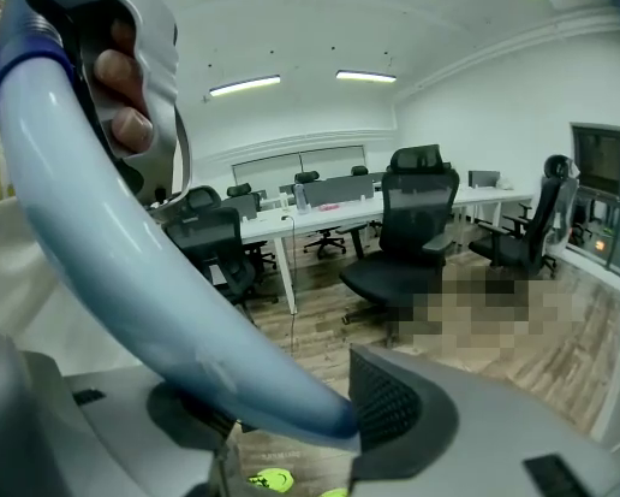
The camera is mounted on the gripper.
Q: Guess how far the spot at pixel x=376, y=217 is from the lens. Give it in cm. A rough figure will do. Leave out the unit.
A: 146
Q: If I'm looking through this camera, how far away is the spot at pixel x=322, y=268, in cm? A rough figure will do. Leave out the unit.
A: 252
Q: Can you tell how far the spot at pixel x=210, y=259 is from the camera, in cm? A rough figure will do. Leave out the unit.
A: 128
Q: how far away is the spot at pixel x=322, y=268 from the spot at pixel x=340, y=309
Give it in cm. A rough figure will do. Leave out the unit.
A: 90
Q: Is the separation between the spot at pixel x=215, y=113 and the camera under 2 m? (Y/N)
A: N.
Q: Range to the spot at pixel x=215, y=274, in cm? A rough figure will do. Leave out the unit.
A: 133
